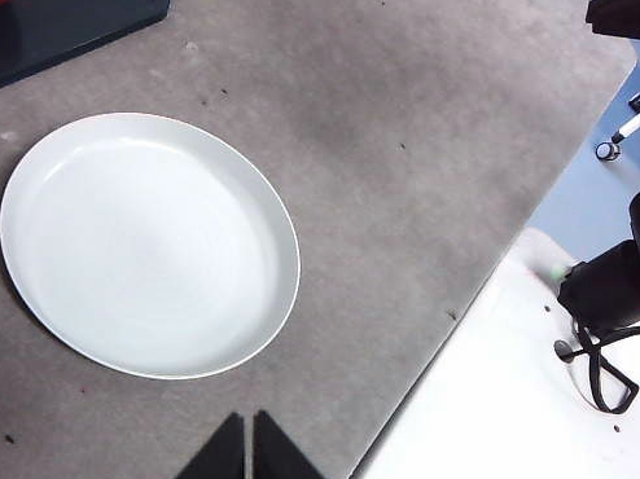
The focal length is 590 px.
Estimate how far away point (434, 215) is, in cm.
49.8
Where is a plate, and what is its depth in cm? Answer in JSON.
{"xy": [149, 242], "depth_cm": 37.5}
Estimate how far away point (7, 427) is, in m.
0.300
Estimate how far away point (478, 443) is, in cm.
41.1
